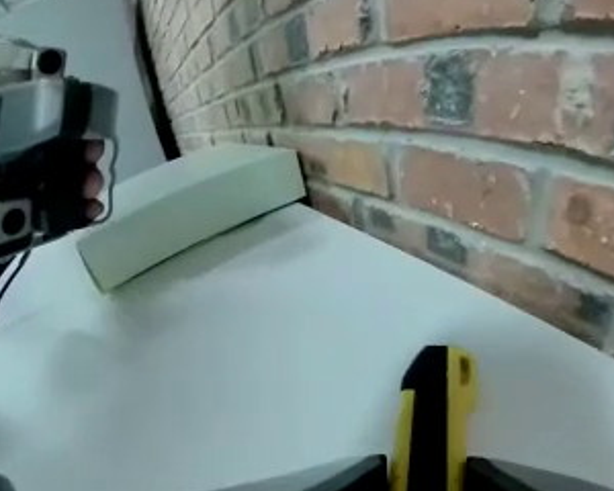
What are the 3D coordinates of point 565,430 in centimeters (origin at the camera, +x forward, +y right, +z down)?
(7.9, 9.9, 7.4)

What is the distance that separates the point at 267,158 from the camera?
0.36m

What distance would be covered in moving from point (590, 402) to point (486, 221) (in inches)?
4.94

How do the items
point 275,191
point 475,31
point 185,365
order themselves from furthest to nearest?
point 275,191, point 185,365, point 475,31

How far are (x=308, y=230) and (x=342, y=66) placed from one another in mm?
148

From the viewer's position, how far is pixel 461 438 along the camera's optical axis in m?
0.09

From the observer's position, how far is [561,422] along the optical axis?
0.08m

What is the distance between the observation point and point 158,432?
157mm

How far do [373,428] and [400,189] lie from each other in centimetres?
18.2

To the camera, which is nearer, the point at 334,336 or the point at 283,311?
the point at 334,336

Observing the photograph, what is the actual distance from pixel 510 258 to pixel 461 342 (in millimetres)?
71

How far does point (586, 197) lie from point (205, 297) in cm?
26.9

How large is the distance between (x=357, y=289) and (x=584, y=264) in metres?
0.14

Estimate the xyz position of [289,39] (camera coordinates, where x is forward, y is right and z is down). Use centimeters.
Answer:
(30.2, -2.9, -20.0)

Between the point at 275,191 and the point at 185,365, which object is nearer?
the point at 185,365

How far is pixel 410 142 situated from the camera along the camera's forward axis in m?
0.21

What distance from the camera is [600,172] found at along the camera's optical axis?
0.10m

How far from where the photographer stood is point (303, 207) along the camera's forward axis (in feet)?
1.23

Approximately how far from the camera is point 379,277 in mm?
214

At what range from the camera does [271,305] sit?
0.729 feet

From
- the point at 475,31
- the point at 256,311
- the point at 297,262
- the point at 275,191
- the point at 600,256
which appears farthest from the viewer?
the point at 275,191

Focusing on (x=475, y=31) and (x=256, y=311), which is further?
(x=256, y=311)

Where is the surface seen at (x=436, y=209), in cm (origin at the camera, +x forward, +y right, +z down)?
(21.3, 9.1, -2.9)
